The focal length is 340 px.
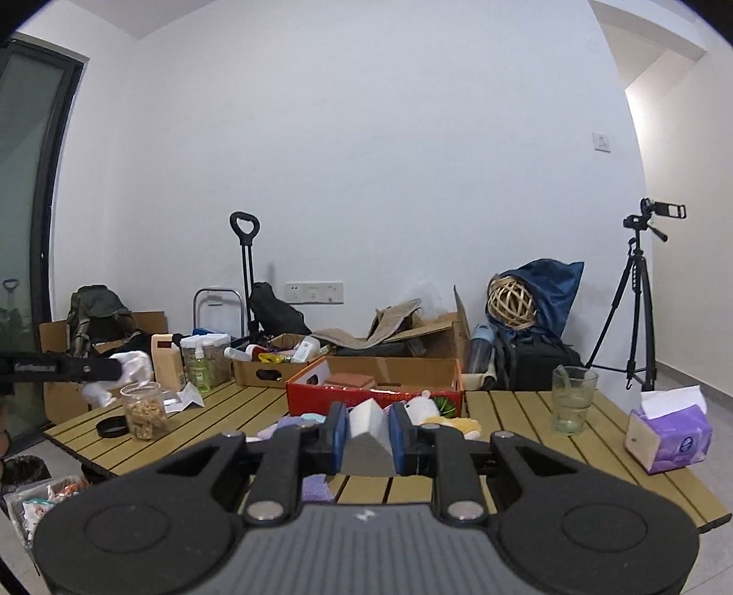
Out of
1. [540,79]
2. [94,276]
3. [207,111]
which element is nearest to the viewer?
[540,79]

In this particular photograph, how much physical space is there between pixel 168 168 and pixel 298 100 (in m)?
0.79

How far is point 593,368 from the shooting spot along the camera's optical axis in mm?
1216

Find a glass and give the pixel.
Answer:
(572, 401)

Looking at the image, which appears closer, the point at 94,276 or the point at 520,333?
the point at 520,333

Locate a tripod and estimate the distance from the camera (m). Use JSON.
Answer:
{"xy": [637, 293], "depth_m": 0.890}

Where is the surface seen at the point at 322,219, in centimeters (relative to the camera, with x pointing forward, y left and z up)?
(134.5, 18.6, 45.7)

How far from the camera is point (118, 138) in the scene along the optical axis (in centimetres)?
146.4

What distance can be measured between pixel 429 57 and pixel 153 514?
5.538ft

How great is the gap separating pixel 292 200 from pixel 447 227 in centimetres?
65.3

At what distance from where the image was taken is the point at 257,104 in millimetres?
1311

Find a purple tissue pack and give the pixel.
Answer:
(674, 439)

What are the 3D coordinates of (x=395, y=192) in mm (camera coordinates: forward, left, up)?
(1274, -110, 545)

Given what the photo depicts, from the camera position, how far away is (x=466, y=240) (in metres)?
1.25

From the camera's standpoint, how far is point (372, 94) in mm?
1218

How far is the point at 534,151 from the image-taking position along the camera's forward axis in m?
1.13

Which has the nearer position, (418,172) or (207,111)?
(418,172)

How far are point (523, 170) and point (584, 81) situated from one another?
2.114 feet

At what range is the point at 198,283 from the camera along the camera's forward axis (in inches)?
58.89

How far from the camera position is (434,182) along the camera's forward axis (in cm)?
123.8
